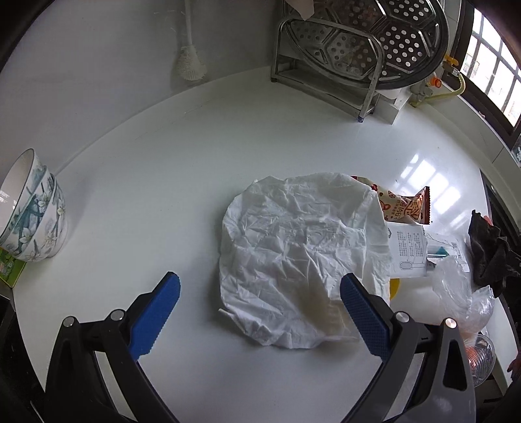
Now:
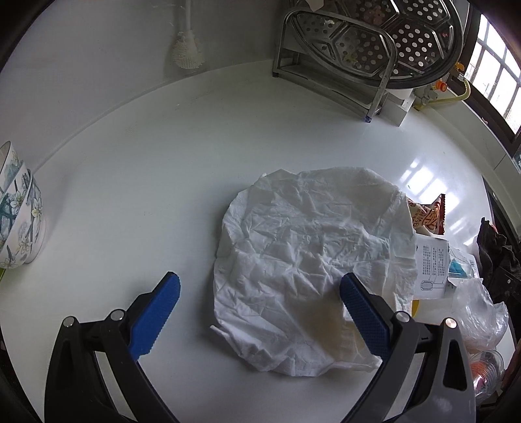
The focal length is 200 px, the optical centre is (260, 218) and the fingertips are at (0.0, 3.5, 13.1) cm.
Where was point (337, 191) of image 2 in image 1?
[317, 193]
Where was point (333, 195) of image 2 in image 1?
[314, 197]
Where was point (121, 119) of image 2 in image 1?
[133, 128]
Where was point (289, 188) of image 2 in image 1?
[278, 191]
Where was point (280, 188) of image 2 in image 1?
[270, 192]
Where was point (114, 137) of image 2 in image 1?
[127, 145]
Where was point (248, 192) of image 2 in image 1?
[243, 197]
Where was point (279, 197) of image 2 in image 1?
[269, 199]
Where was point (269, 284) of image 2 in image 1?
[263, 270]
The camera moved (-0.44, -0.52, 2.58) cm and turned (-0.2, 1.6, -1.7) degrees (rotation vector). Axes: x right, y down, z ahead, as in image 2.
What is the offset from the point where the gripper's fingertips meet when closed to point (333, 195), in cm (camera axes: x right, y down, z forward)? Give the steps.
Match in image 1: (314, 197)
Lens distortion: too large to triangulate
Estimated depth: about 13.6 cm
Right of the camera: about 5.2 cm
Down from the camera: about -1.6 cm
From the fingertips = (right, down, depth) - fingertips = (5.2, -1.6, 13.6) - (0.0, 3.5, 13.1) = (5.2, -5.1, 0.5) cm
Is that point where the fingertips would close? no
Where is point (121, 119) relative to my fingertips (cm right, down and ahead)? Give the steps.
Match in image 1: (133, 128)
Lens distortion: too large to triangulate
Estimated depth: about 19.4 cm
Right of the camera: about -18.6 cm
Down from the camera: about -13.3 cm
From the fingertips = (right, down, depth) - fingertips = (-18.6, -13.3, 19.4) - (0.0, 3.5, 13.1) = (-18.6, -16.8, 6.3) cm
Is that point where the fingertips would close? no
